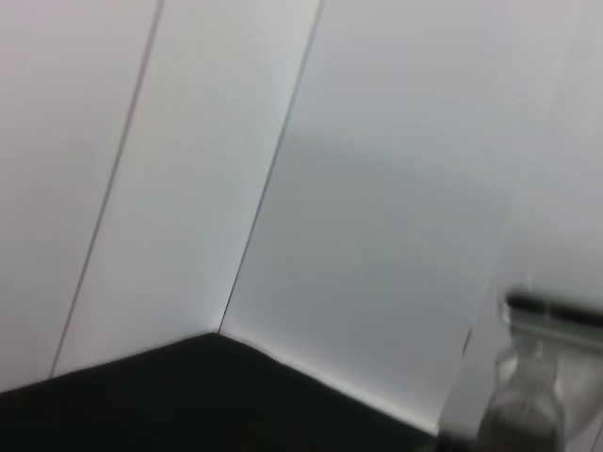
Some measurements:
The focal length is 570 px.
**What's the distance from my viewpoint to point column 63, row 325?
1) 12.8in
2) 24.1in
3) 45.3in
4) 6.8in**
2

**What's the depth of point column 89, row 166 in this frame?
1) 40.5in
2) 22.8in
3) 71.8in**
2

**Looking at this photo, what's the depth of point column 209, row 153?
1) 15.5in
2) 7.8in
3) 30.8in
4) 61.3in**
3

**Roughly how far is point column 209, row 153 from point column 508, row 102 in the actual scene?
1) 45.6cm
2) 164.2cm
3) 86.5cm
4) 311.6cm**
1

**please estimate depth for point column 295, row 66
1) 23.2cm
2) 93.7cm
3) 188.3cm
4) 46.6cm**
2

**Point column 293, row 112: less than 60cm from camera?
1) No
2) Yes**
1

